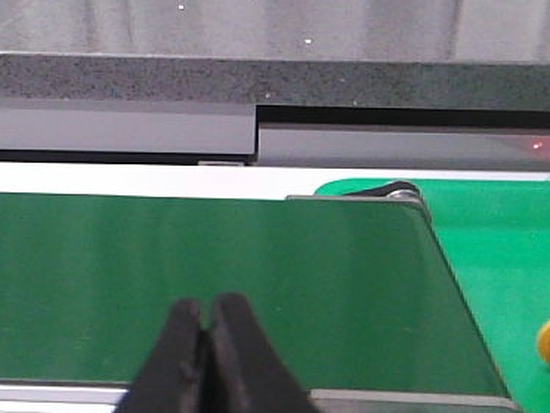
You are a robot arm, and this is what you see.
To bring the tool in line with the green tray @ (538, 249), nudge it right.
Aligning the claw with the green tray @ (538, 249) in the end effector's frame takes 21.7 centimetres to the right and 16.1 centimetres down.
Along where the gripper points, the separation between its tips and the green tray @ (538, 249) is 34.2 centimetres.
